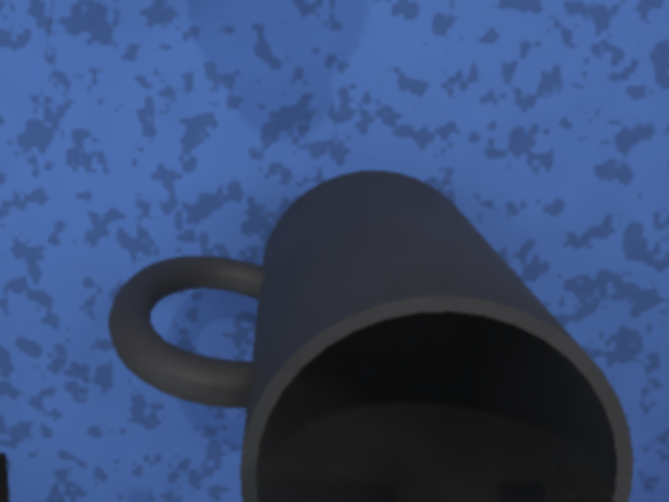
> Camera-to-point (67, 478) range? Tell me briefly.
The photo places point (67, 478) at a depth of 0.269 m.
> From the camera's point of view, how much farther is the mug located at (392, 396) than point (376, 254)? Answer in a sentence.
The range offset of the mug located at (392, 396) beyond point (376, 254) is 0.084 m.
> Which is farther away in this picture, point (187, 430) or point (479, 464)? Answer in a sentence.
Ranking point (187, 430) and point (479, 464) by depth, the farther comes out as point (187, 430).
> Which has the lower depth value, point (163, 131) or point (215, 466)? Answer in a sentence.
Comparing how far point (163, 131) and point (215, 466) are from the camera, the nearer is point (163, 131).
